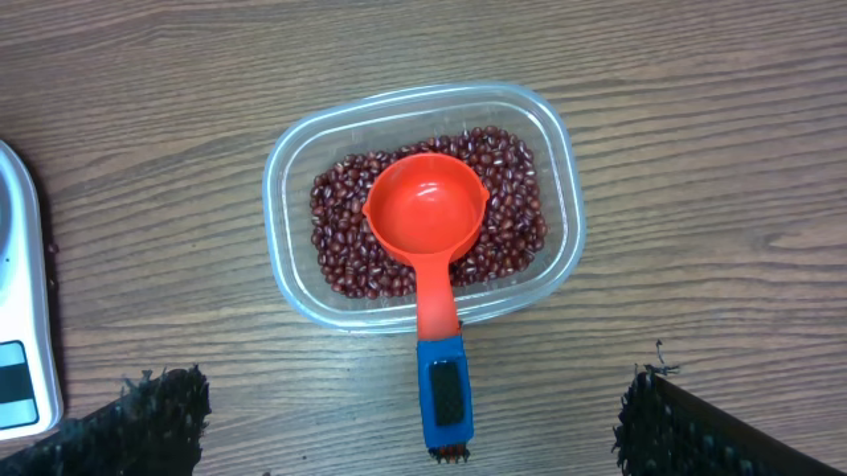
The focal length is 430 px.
For the tool tip to get to the tub @ (563, 172), move it 0.071 meters right, 0.011 meters up and 0.137 meters forward.
Measured from the fingertips, the handle @ (444, 389) is 0.101 meters away.
Along the tool axis, the scoop @ (426, 217) sits beyond the tool tip by 0.162 meters.
I need to move sideways to line up with the scoop @ (426, 217), and the move is 0.003 meters right.
